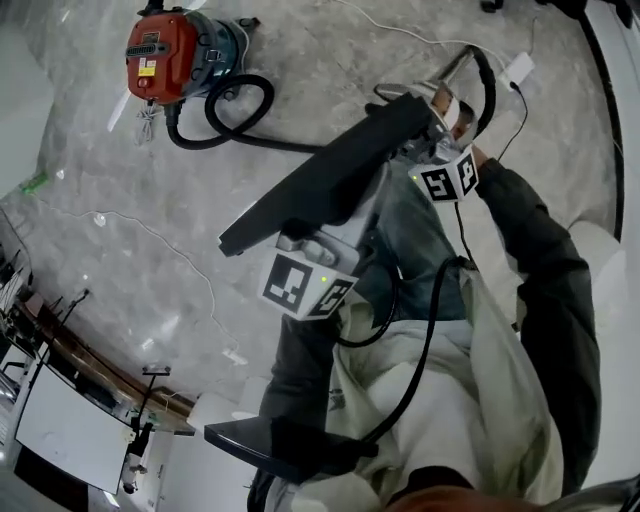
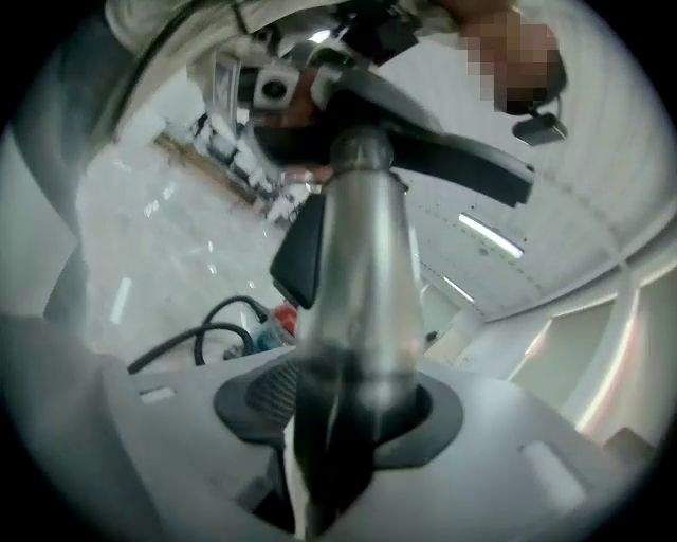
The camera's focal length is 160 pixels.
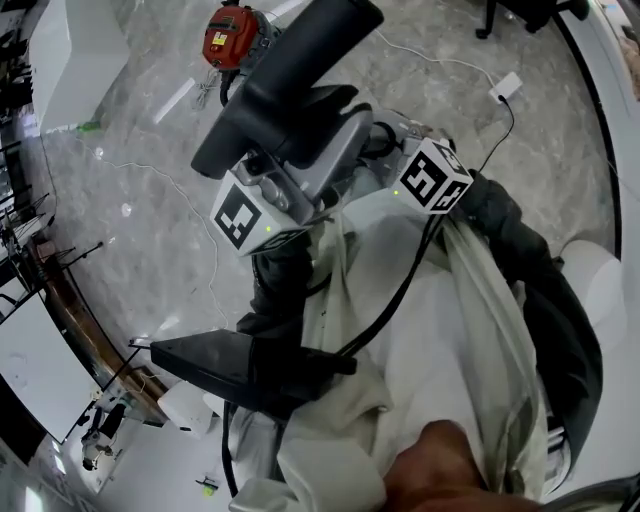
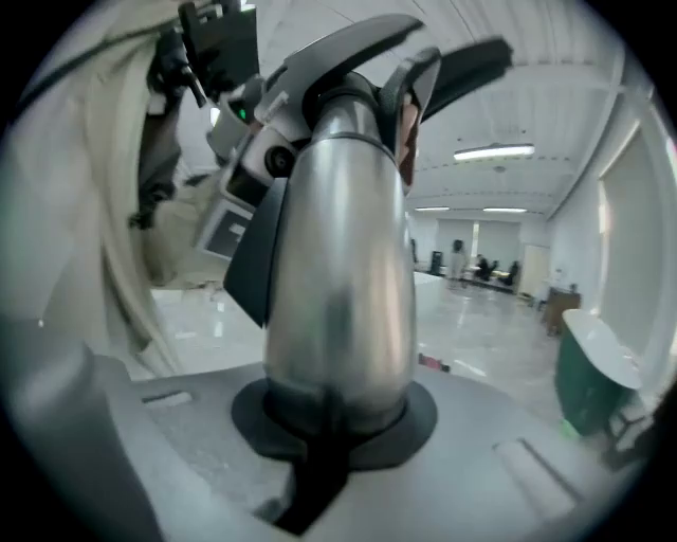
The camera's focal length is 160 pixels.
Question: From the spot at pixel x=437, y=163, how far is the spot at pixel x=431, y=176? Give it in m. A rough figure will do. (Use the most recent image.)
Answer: 0.7 metres

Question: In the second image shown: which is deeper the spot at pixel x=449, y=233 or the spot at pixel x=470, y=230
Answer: the spot at pixel x=449, y=233

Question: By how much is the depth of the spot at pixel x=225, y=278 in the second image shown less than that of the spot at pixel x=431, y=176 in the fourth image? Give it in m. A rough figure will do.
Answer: 2.3 metres

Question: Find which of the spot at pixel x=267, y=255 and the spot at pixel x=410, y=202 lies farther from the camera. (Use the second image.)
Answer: the spot at pixel x=410, y=202

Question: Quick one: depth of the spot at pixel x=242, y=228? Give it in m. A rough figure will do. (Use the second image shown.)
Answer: 2.0 metres

